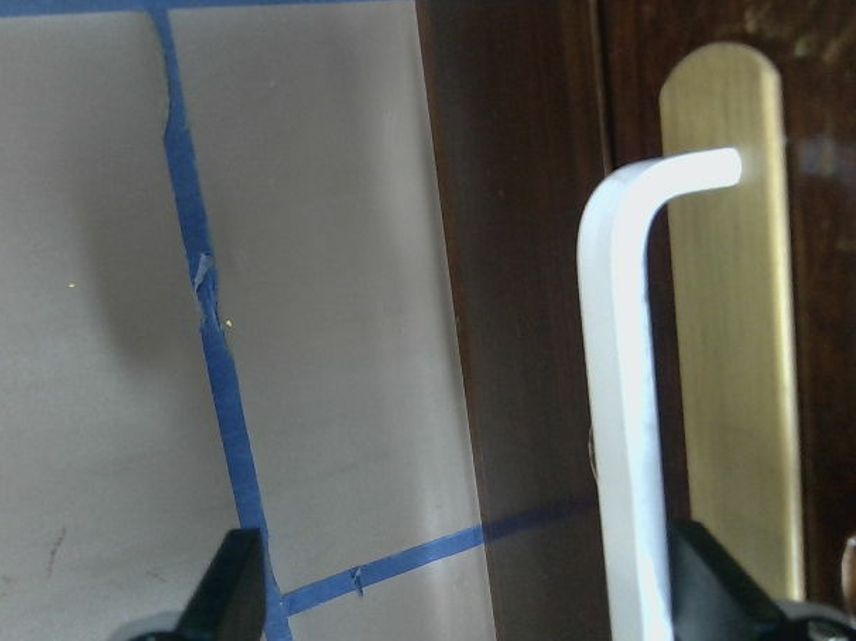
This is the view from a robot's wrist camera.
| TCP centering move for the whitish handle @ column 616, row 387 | 1.3 in right, then 1.6 in up. |
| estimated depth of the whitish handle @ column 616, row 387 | 5.5 in. |
